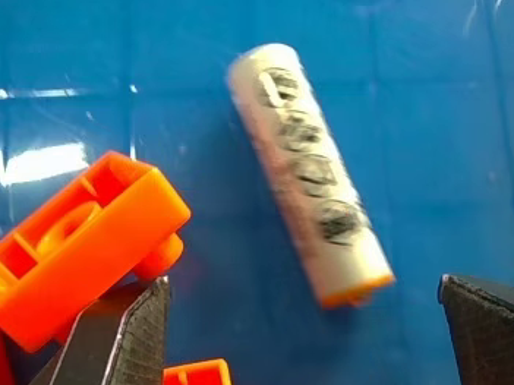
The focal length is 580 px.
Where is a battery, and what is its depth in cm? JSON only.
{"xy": [309, 174], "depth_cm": 11.2}
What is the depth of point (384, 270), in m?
0.11
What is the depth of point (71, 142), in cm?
13.1
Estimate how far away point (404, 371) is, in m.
0.12
